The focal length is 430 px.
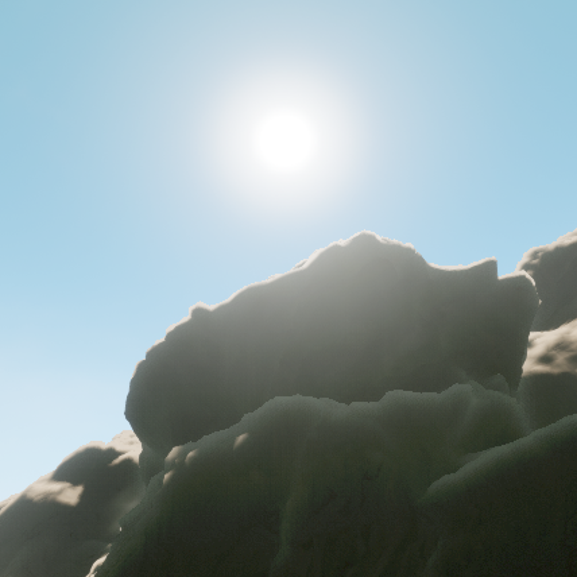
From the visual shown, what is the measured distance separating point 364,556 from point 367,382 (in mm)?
22048

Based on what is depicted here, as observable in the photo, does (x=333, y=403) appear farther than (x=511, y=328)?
No

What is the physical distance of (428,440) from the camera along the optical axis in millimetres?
24580

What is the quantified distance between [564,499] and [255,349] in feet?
99.4

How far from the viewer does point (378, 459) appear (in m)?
20.6

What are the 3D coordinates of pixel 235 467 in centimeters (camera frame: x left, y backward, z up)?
(256, -2099, -879)

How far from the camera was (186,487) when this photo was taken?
832 inches

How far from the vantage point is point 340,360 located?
132 ft

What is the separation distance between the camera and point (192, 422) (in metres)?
44.6

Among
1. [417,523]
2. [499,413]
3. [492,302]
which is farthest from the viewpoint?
[492,302]

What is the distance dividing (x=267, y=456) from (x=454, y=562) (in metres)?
9.44

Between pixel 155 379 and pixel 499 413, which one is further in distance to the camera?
pixel 155 379

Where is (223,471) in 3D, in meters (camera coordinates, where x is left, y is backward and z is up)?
(3.15, -21.05, -9.00)

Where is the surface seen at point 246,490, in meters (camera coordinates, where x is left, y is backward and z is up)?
(2.06, -21.21, -10.03)

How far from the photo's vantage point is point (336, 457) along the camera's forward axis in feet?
68.0

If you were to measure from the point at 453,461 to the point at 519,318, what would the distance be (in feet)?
101

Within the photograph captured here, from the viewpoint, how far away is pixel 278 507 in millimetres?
21685

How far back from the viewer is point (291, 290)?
149 feet

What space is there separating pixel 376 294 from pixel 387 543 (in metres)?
26.1

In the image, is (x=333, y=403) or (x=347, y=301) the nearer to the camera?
(x=333, y=403)

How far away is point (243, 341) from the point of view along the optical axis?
147ft

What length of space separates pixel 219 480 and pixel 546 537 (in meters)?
14.2

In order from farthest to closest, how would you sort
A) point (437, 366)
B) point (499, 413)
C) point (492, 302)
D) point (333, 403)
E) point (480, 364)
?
1. point (492, 302)
2. point (480, 364)
3. point (437, 366)
4. point (499, 413)
5. point (333, 403)
